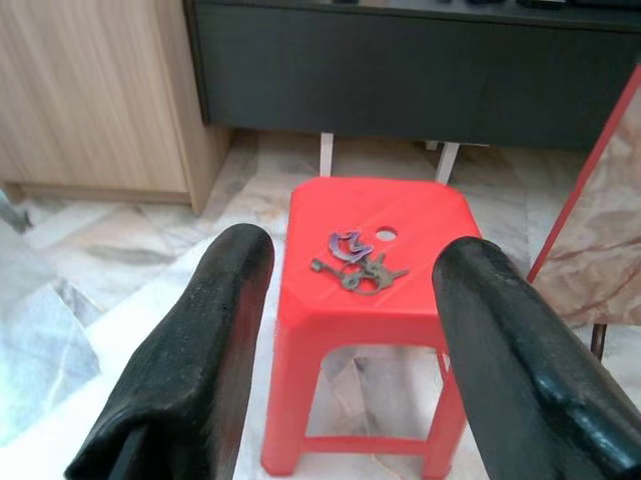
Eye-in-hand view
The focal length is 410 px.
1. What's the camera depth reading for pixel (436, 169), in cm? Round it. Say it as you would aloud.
One hundred forty-seven centimetres.
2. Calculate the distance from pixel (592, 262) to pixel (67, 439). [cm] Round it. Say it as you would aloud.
Ninety-six centimetres.
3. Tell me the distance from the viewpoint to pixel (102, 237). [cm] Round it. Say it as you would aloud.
One hundred twelve centimetres.
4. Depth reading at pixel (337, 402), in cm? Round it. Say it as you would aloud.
Eighty-three centimetres.
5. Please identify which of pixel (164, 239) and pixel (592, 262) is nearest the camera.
Pixel (592, 262).
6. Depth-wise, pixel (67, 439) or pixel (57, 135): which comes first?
Pixel (67, 439).
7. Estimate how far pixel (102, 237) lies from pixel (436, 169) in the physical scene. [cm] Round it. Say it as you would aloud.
One hundred twelve centimetres.
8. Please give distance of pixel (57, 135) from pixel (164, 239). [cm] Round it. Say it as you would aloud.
Thirty-eight centimetres.
